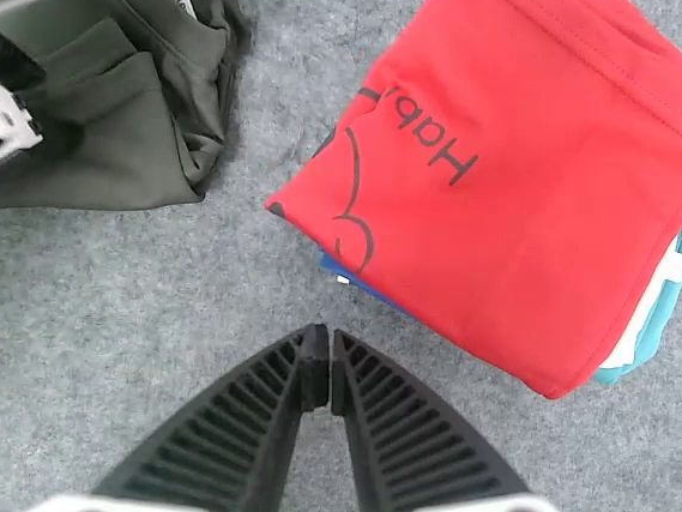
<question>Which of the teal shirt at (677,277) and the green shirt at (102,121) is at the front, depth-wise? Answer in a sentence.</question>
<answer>Of the two, the teal shirt at (677,277) and the green shirt at (102,121), the one nearest the camera is the teal shirt.</answer>
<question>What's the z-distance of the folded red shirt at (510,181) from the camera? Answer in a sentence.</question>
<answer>The folded red shirt at (510,181) sits 22.6 cm from the camera.</answer>
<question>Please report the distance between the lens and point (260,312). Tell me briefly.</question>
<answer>The z-distance from the camera to point (260,312) is 27.8 cm.</answer>
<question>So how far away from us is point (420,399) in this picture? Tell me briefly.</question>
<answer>Point (420,399) appears at a camera distance of 10.6 cm.</answer>
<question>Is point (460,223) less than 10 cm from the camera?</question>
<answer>No</answer>
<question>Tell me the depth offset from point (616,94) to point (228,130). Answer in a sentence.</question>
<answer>The camera's distance to point (228,130) is greater than its distance to point (616,94) by 5.4 cm.</answer>
